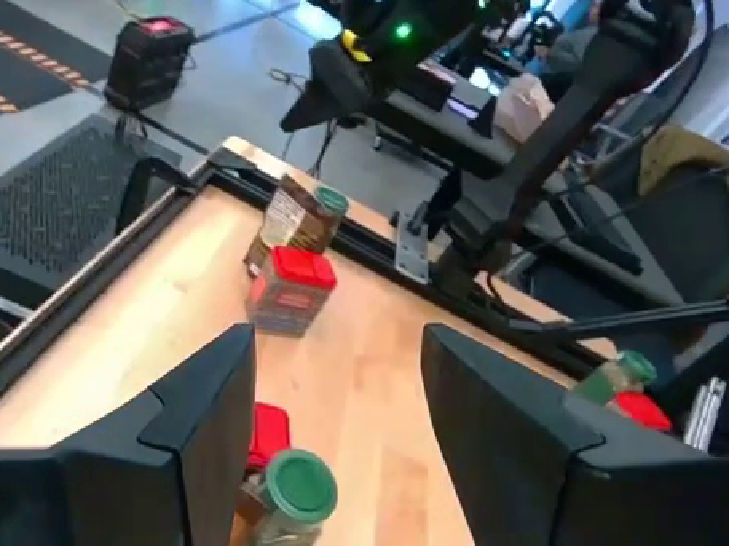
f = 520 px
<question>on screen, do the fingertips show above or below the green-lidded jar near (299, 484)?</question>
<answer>The fingertips appear above the green-lidded jar near (299, 484) in the photo.</answer>
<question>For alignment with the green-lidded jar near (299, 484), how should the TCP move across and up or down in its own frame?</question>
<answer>The alignment correction needed for the green-lidded jar near (299, 484) in the gripper frame is 0.6 centimeters to the left and 15.9 centimeters down.</answer>
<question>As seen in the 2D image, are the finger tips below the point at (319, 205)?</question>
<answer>Yes.</answer>
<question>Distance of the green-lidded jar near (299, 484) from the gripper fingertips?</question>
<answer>Right now, the green-lidded jar near (299, 484) is 20.8 centimeters from the gripper tips.</answer>
